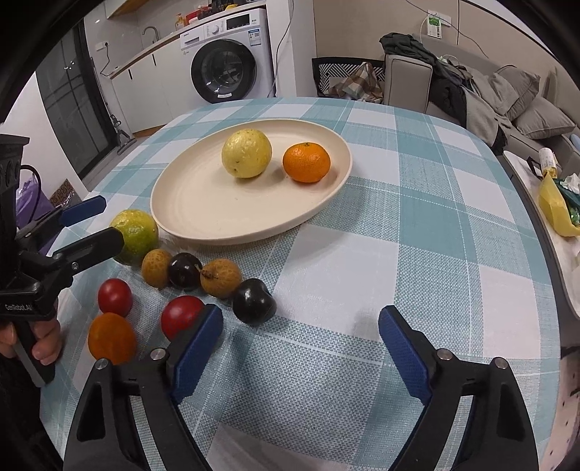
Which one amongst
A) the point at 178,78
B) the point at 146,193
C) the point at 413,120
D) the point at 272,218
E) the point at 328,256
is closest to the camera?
the point at 328,256

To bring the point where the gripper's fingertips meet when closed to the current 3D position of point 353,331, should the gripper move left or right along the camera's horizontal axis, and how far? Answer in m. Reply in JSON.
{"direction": "right", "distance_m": 0.030}

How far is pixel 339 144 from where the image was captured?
0.657 feet

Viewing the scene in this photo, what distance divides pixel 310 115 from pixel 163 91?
5.570ft

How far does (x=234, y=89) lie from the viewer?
1.023m

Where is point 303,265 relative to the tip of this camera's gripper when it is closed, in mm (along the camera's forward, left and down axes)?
(22, -1, -26)

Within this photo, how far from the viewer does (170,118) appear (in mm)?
1363

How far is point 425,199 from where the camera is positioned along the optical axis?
0.182 metres

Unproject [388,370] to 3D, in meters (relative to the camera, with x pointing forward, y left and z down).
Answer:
(0.106, -0.050, 0.068)

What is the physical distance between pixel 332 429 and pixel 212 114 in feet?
1.706

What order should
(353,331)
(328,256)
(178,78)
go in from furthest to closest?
(178,78), (328,256), (353,331)

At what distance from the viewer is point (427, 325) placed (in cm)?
11.9

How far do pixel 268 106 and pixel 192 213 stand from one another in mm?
299

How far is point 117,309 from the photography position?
11.9 cm

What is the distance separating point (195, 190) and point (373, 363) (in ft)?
0.722

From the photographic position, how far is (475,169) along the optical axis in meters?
0.214

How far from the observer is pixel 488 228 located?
15.7 cm

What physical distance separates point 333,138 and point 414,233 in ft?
0.414

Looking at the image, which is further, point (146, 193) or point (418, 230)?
point (146, 193)

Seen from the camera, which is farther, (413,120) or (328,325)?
(413,120)

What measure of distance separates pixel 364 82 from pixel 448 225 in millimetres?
1516

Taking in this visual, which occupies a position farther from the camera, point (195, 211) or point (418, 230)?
point (195, 211)

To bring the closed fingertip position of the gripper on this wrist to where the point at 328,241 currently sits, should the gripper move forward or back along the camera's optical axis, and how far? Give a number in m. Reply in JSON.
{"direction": "forward", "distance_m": 0.032}

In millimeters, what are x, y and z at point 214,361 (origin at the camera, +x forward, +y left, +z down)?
(116, 52, 67)

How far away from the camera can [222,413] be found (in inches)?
3.81

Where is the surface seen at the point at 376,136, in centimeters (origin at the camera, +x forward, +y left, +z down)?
(25.6, -10.1, -15.2)

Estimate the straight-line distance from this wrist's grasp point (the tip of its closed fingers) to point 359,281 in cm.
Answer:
4.3
